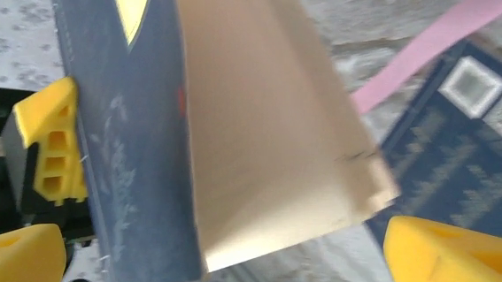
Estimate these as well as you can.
For the TCP to aim directly at the pink strap, the required in-plane correction is 0.180 m right and 0.032 m up.
In this image, the depth of the thick dark blue book at <442, 149> is roughly 0.254 m.
Only counting the approach direction, the pink strap is forward of the fingertip plane by 0.174 m.
Measured left/right from the fingertips, the thick dark blue book at <442, 149> sits 0.164 m right.
